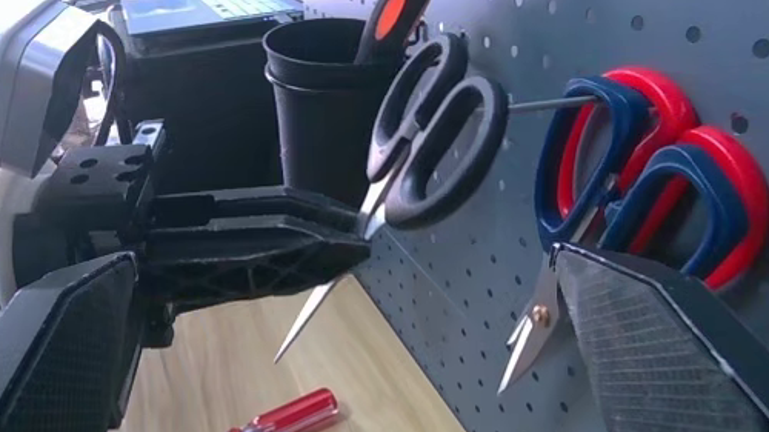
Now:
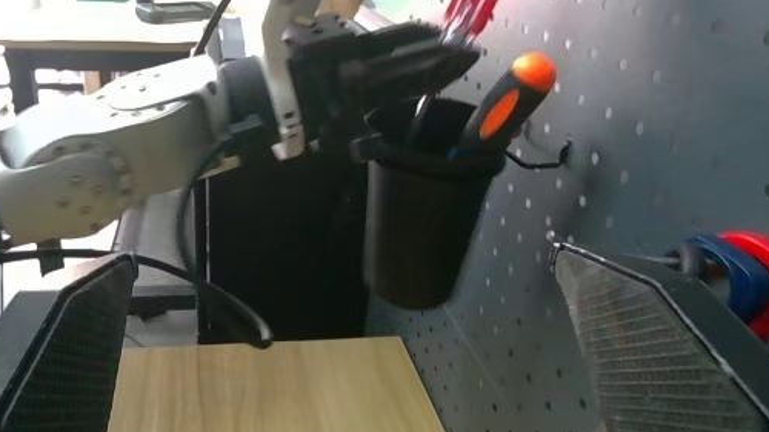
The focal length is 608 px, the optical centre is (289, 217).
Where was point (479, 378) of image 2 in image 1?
[427, 290]
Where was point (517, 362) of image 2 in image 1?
[457, 261]
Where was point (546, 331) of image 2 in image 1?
[476, 223]
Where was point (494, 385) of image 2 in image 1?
[441, 290]
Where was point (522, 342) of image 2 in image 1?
[457, 241]
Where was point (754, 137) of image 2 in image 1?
out of view
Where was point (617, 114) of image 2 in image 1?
out of view
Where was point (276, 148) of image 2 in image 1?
moved
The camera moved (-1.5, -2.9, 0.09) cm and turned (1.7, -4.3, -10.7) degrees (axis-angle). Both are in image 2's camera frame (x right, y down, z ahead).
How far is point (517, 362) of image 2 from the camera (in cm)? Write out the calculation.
In image 1: (457, 261)
Lens distortion: small
With the camera's turn undone = (457, 261) rotated by (-1.7, 4.3, 10.7) degrees = (494, 316)
Shift in y = 316 - 362 = -46 px
Pixels from centre = 316 - 217 = 99 px
Depth = (focal length · move down - pixels from centre · move ahead) / shift = (608 · (-2.9) - 99 · 0.09) / (-46) = (-1763.2 - 8.91) / (-46) = -1772.11 / (-46) = 38.5 cm
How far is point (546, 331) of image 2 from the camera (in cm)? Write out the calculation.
In image 1: (476, 223)
Lens distortion: small
With the camera's turn undone = (476, 223) rotated by (-1.7, 4.3, 10.7) degrees = (521, 281)
Shift in y = 281 - 331 = -50 px
Pixels from centre = 281 - 217 = 64 px
Depth = (focal length · move down - pixels from centre · move ahead) / shift = (608 · (-2.9) - 64 · 0.09) / (-50) = (-1763.2 - 5.76) / (-50) = -1768.96 / (-50) = 35.4 cm
